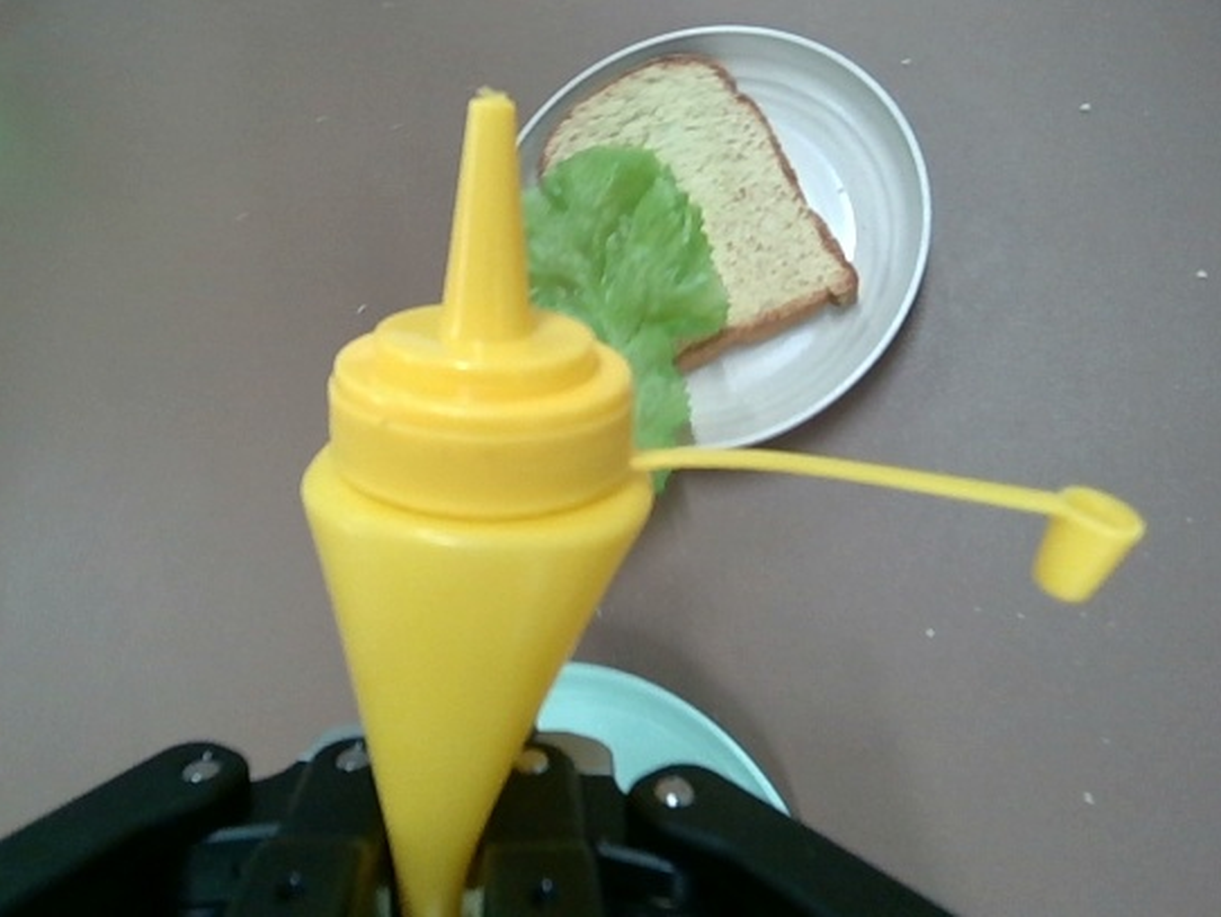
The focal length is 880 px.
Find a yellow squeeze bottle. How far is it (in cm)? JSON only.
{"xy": [476, 490], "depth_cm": 9.3}
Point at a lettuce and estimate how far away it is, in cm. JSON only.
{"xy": [620, 262], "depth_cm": 36.5}
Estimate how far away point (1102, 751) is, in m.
0.300
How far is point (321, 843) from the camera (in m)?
0.094
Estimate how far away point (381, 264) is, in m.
0.466
